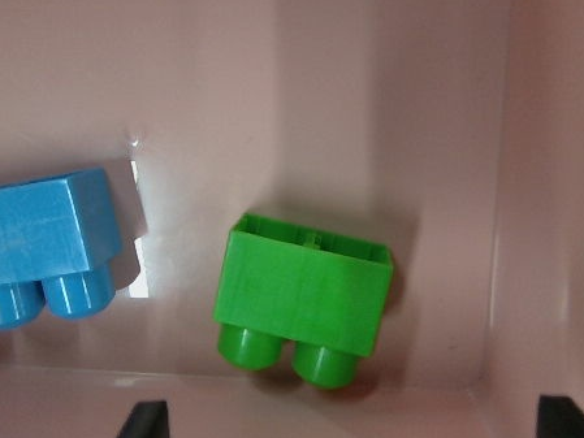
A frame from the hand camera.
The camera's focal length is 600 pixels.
Q1. how far between the spot at pixel (487, 225) and the spot at pixel (316, 150)
In millimeters, please. Roughly is fine.
A1. 78mm

Q2. 100mm: is the spot at pixel (316, 150) farther than that from the camera? Return a boolean.
A2. True

Q3. Depth to the spot at pixel (467, 311), please. In millimeters, please. Roughly is fine.
A3. 257mm

